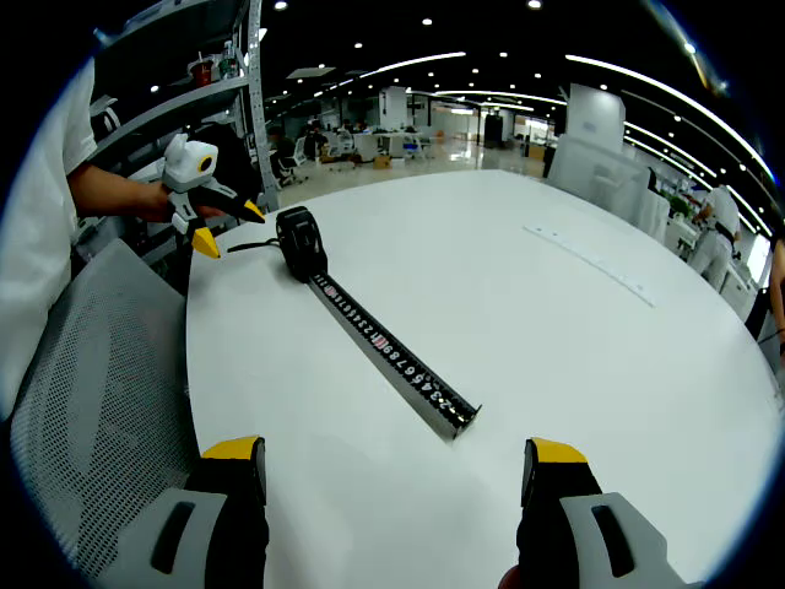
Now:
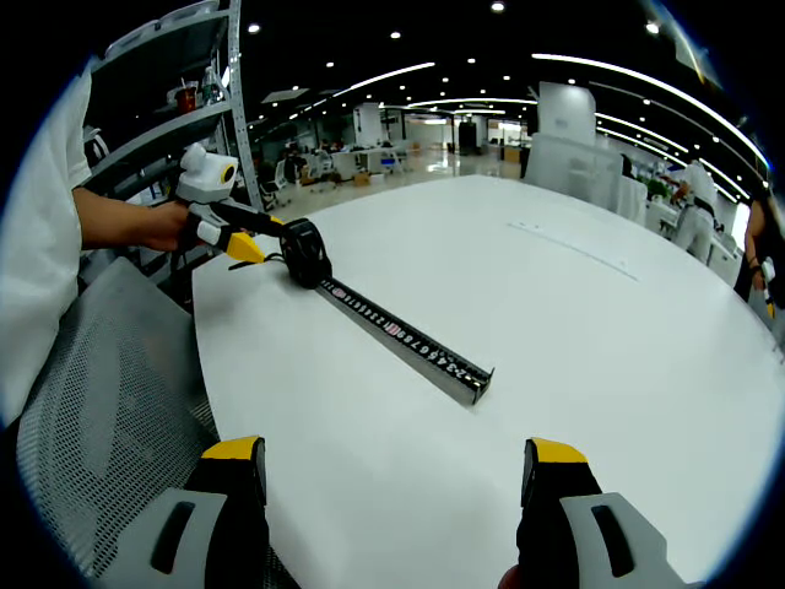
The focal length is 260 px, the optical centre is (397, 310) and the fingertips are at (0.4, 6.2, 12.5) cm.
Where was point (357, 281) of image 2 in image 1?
[353, 276]
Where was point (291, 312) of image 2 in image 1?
[282, 305]
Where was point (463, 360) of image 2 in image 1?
[449, 389]
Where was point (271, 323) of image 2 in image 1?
[260, 317]
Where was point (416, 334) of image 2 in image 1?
[403, 351]
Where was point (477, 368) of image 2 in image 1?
[463, 401]
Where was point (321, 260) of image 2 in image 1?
[318, 253]
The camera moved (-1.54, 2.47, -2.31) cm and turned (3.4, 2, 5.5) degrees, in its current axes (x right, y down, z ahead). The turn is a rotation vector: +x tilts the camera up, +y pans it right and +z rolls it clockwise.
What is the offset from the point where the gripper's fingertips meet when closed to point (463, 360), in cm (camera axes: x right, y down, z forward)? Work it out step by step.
Same point in image 1: (449, 389)
Lens distortion: small
Corrected for the turn = (449, 389) rotated by (-3.4, -2, -5.5) degrees = (449, 401)
Disparity in y = 401 − 360 = 41 px
Pixels from centre = 401 − 310 = 91 px
Depth = (focal length × move down − pixels from centre × move ahead) ÷ disparity = (260 × 2.47 − 91 × (-2.31)) ÷ 41 = (642.2 − (-210.21)) ÷ 41 = 852.41 ÷ 41 = 20.8 cm
Right of the camera ≈ 5.5 cm
Down from the camera ≈ 4.1 cm
From the fingertips = (right, down, depth) − fingertips = (5.5, 4.1, 20.8) − (0.4, 6.2, 12.5) = (5.1, -2.1, 8.3) cm
If I closed now, would that point be between the fingertips? no
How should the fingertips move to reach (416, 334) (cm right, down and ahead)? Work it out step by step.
Same point in image 1: (403, 351)
Lens distortion: small
Corrected for the turn = (403, 351) rotated by (-3.4, -2, -5.5) degrees = (399, 367)
Disparity in y = 367 − 334 = 33 px
Pixels from centre = 367 − 310 = 57 px
Depth = (focal length × move down − pixels from centre × move ahead) ÷ disparity = (260 × 2.47 − 57 × (-2.31)) ÷ 33 = (642.2 − (-131.67)) ÷ 33 = 773.87 ÷ 33 = 23.5 cm
Right of the camera = (x − centre x) × depth ÷ focal length = (416 − 397) × 23.5 ÷ 260 = 1.7 cm
Down from the camera = (y − centre y) × depth ÷ focal length = (334 − 310) × 23.5 ÷ 260 = 2.2 cm
From the fingertips = (right, down, depth) − fingertips = (1.7, 2.2, 23.5) − (0.4, 6.2, 12.5) = (1.3, -4.0, 11.0) cm
If I closed now, would that point be between the fingertips? no
